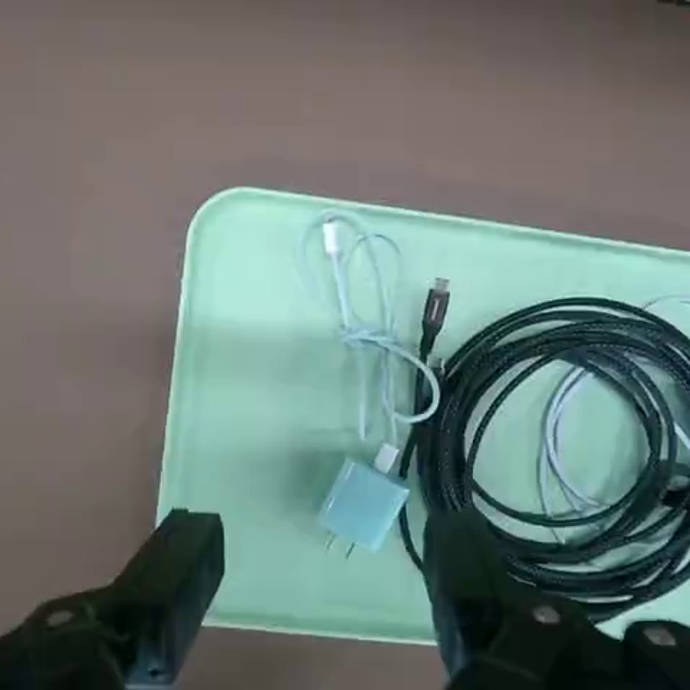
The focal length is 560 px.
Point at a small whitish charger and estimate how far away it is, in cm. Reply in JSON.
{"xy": [365, 499], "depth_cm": 33.4}
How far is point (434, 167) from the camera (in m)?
0.339
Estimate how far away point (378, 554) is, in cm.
35.3
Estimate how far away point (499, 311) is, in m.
0.346
